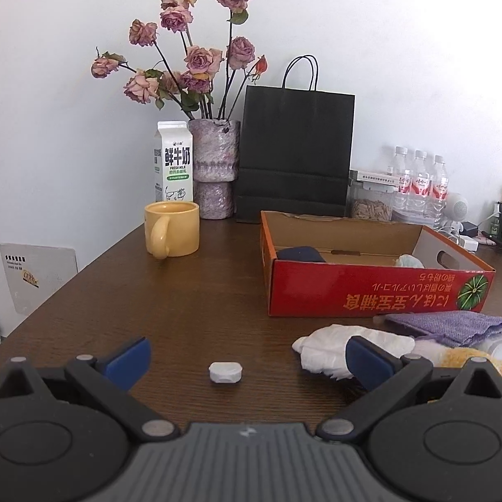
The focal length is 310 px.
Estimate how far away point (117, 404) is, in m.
0.066
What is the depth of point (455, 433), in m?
0.048
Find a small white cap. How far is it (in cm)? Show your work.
Pixel: (225, 373)
Edges: (208, 373), (242, 373)
Span in pixels = 242 - 208 = 34 px
Real span ≈ 2.8 cm
Distance from the camera = focal length × real span / span in pixels = 310 × 2.8 / 34 = 25.5 cm
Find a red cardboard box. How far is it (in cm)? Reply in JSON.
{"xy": [374, 295], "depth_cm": 33.6}
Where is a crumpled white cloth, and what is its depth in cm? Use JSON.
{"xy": [337, 346], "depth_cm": 25.7}
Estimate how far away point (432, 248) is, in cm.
49.6
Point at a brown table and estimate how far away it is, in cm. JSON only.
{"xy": [185, 301], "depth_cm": 37.4}
